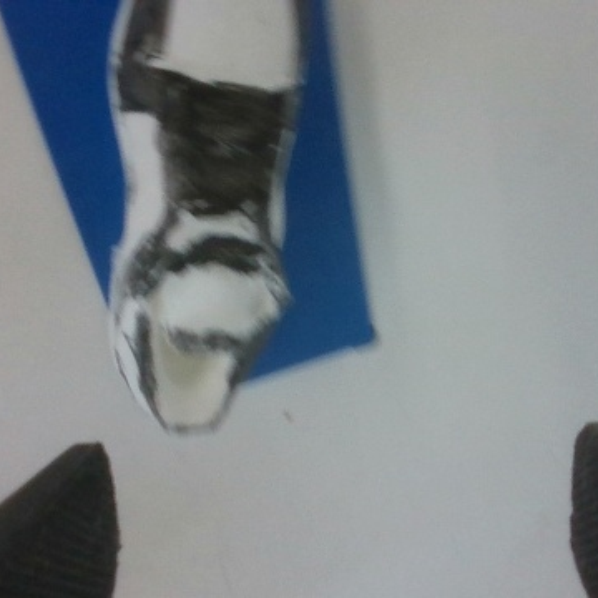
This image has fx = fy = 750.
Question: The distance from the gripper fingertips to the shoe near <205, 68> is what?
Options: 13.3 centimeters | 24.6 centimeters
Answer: 13.3 centimeters

